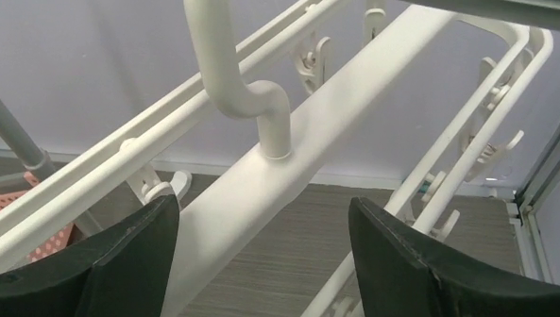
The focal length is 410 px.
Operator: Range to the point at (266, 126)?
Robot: 15.2cm
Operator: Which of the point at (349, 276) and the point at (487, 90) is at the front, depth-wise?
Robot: the point at (349, 276)
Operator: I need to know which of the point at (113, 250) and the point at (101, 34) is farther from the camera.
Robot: the point at (101, 34)
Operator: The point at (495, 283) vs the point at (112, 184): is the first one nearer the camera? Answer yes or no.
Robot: yes
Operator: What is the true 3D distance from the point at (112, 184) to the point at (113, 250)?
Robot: 9.1cm
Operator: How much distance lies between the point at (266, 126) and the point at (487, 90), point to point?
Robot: 12.3cm
